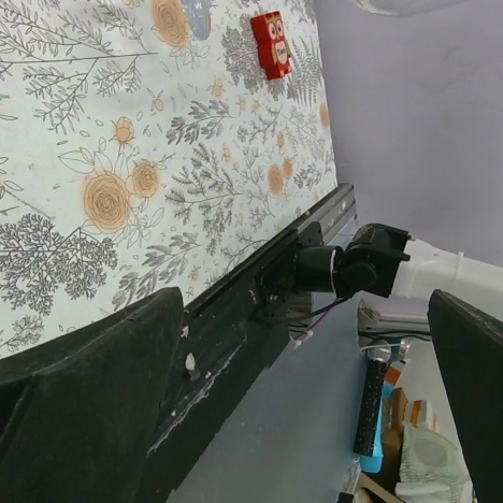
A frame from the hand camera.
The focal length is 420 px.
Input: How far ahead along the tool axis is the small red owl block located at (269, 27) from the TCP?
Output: 16.4 in forward.
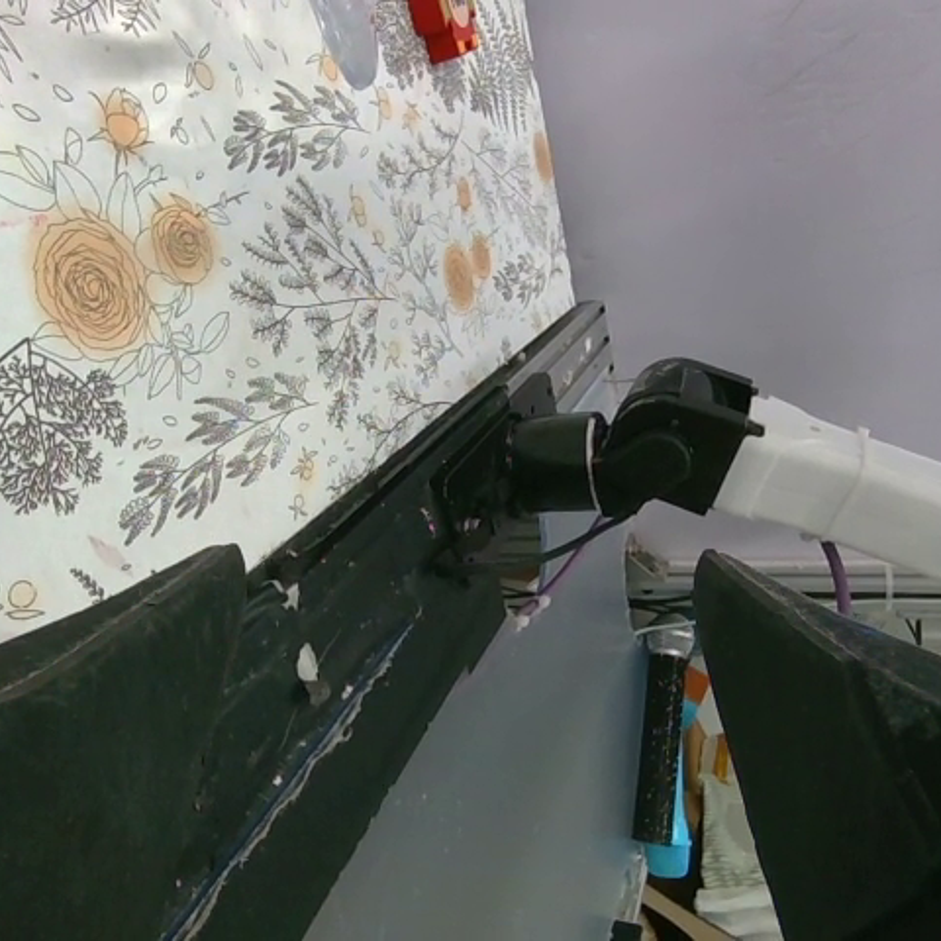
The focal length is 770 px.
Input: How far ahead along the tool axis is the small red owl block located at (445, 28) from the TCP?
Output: 14.9 in forward.
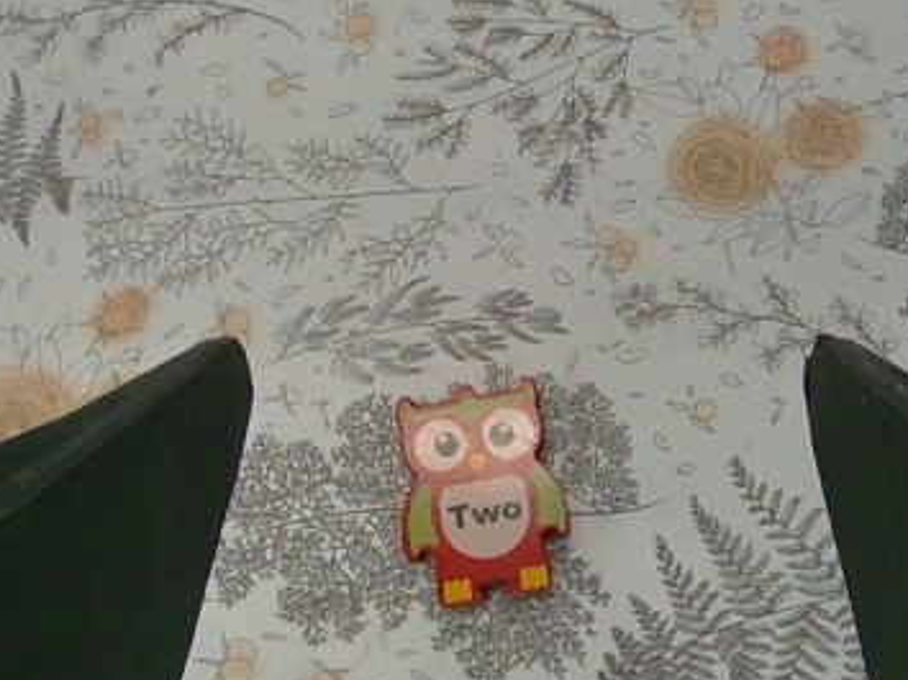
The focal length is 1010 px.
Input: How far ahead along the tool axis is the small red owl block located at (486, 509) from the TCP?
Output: 2.4 in forward.
